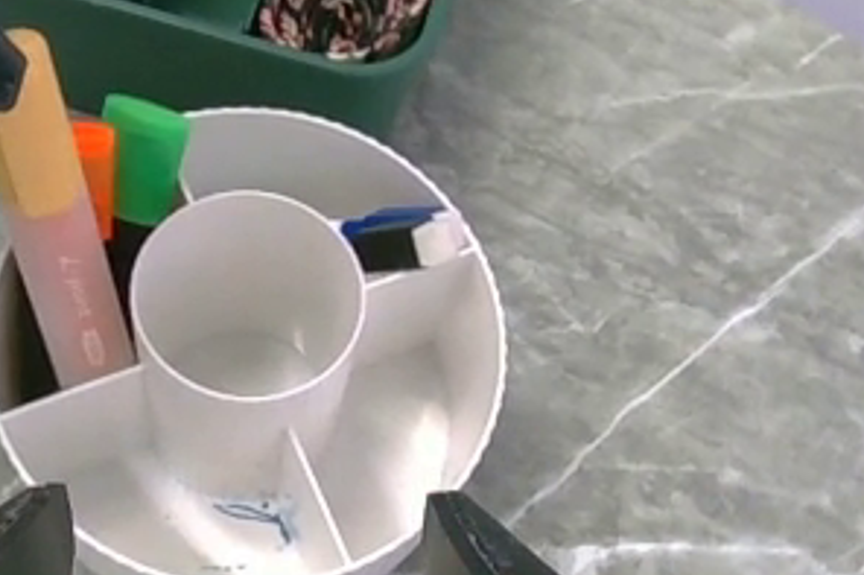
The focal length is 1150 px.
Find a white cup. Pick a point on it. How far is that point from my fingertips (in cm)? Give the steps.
Where the fingertips would meet: pixel (240, 516), depth ≈ 14.9 cm
White cup: pixel (249, 278), depth ≈ 33.7 cm
Forward = object depth − fingertip depth = 33.7 − 14.9 = 18.8 cm
Right of the fingertips ≈ -0.4 cm
Down from the fingertips ≈ -4.6 cm
Distance = √(forward² + right² + down²) = √(18.8² + (-0.4)² + (-4.6)²) = 19.4 cm
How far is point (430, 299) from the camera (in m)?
0.349
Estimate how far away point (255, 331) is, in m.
0.354
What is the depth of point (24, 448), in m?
0.324
